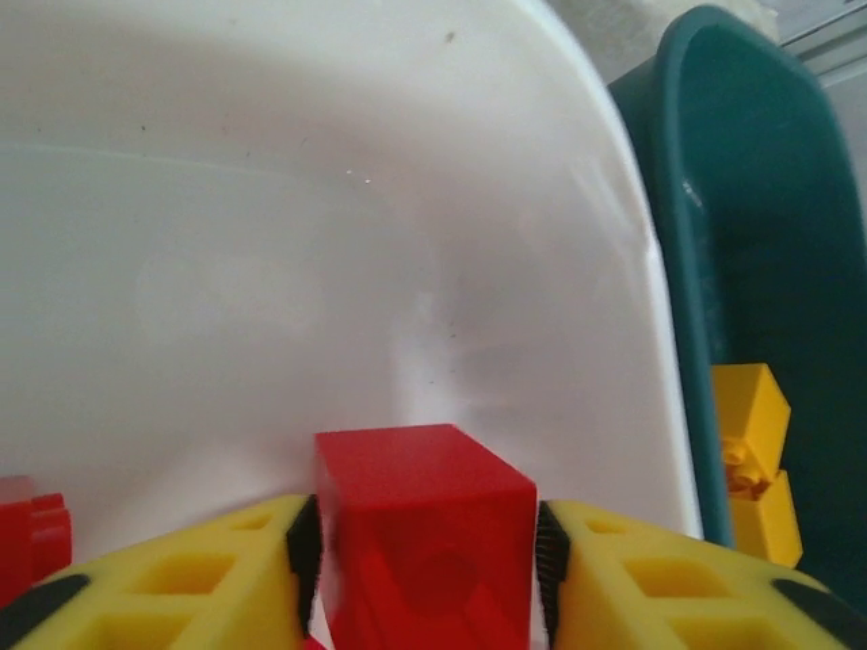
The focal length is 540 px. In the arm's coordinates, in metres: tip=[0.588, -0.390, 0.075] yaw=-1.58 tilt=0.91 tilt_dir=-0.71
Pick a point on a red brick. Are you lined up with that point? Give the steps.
Red brick: at (420, 522)
Spot straight below the gripper: (429, 523)
Gap right in the picture ≈ -0.008 m
Gap up in the picture ≈ 0.002 m
Picture right, in the arm's axes = (cos(yaw), sin(yaw)) = (cos(-1.58), sin(-1.58)) = (-0.009, -1.000)
Picture up, in the arm's axes = (-sin(yaw), cos(yaw)) = (1.000, -0.009)
Move = gap right * picture right + gap up * picture up = -0.008 * (-0.009, -1.000) + 0.002 * (1.000, -0.009) = (0.002, 0.008) m
Target = tip + move = (0.588, -0.390) + (0.002, 0.008) = (0.590, -0.382) m
Distance to move = sqrt(0.002^2 + 0.008^2) = 0.008 m
Lined up (within 0.02 m)? 0.008 < 0.02, so yes
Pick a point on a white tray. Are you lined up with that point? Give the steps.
White tray: at (203, 203)
Spot straight below the gripper: (429, 523)
Gap right in the picture ≈ -0.033 m
Gap up in the picture ≈ 0.064 m
Picture right, in the arm's axes = (cos(yaw), sin(yaw)) = (cos(-1.58), sin(-1.58)) = (-0.009, -1.000)
Picture up, in the arm's axes = (-sin(yaw), cos(yaw)) = (1.000, -0.009)
Move = gap right * picture right + gap up * picture up = -0.033 * (-0.009, -1.000) + 0.064 * (1.000, -0.009) = (0.064, 0.032) m
Target = tip + move = (0.588, -0.390) + (0.064, 0.032) = (0.652, -0.358) m
Distance to move = sqrt(0.064^2 + 0.032^2) = 0.072 m
Lined up (within 0.02 m)? 0.072 >= 0.02, so no
